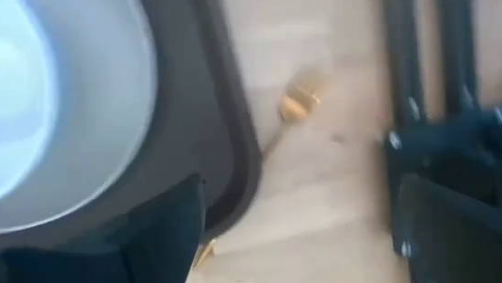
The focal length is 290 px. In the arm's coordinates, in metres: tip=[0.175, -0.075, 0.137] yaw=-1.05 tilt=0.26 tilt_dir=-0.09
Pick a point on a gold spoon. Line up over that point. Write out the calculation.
Gold spoon: pixel (301, 99)
Where the gripper would land: (258, 141)
Offset right in the picture ≈ 0.038 m
Offset up in the picture ≈ 0.034 m
Picture right, in the arm's axes = (cos(yaw), sin(yaw)) = (cos(-1.05), sin(-1.05)) = (0.498, -0.867)
Picture up, in the arm's axes = (-sin(yaw), cos(yaw)) = (0.867, 0.498)
Move = offset right · picture right + offset up · picture up = 0.038 · (0.498, -0.867) + 0.034 · (0.867, 0.498) = (0.048, -0.016) m
Target = tip + move = (0.175, -0.075) + (0.048, -0.016) = (0.223, -0.091) m
Distance to move = √(0.048² + (-0.016)²) = 0.051 m
Already lined up (within 0.02 m)? 0.051 ≥ 0.02, so no
